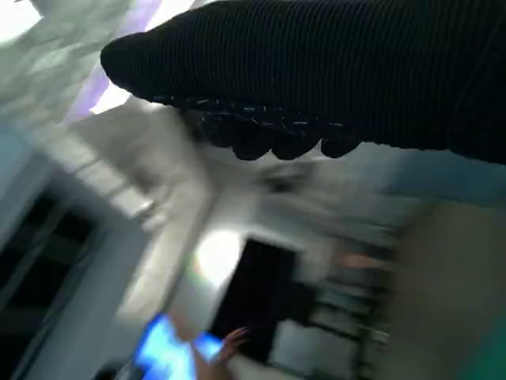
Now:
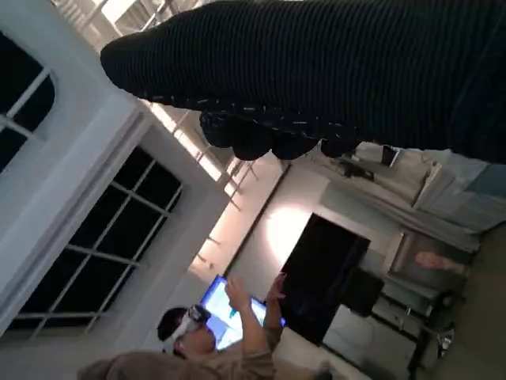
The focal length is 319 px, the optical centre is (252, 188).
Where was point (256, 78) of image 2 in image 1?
on the gripper
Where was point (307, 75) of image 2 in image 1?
on the gripper
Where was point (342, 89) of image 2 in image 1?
on the gripper
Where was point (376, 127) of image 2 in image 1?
on the gripper
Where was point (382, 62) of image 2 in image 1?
on the gripper
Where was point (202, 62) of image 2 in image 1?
on the gripper
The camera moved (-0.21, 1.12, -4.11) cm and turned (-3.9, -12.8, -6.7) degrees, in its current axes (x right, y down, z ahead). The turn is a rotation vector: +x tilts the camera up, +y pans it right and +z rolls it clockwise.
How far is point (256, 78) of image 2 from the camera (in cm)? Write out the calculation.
Match in image 1: it moves with the camera, so can't triangulate
Depth ≈ 7.1 cm
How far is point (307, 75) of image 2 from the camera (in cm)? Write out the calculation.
Match in image 1: it moves with the camera, so can't triangulate
Depth ≈ 6.7 cm
